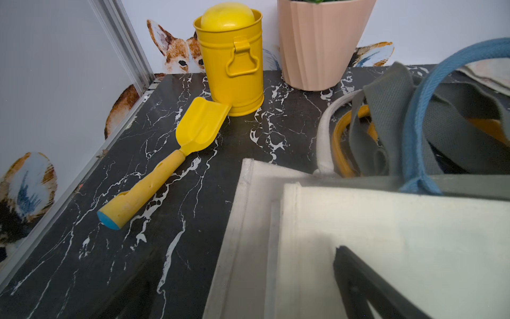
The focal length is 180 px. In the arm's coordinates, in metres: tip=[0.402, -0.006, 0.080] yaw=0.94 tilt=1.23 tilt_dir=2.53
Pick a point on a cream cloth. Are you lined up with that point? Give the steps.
Cream cloth: pixel (386, 234)
Where the gripper would land if it went straight down: (255, 284)
Error right in the picture ~ 0.077 m
Error up in the picture ~ 0.010 m
Picture right, in the arm's axes = (cos(yaw), sin(yaw)) = (cos(0.94), sin(0.94)) = (0.590, 0.808)
Picture up, in the arm's axes = (-sin(yaw), cos(yaw)) = (-0.808, 0.590)
Move = error right * picture right + error up * picture up = 0.077 * (0.590, 0.808) + 0.010 * (-0.808, 0.590) = (0.037, 0.068) m
Goal = tip + move = (0.402, -0.006) + (0.037, 0.068) = (0.439, 0.062) m
Distance to move = sqrt(0.037**2 + 0.068**2) = 0.077 m
Lined up (within 0.02 m)? 0.077 >= 0.02, so no
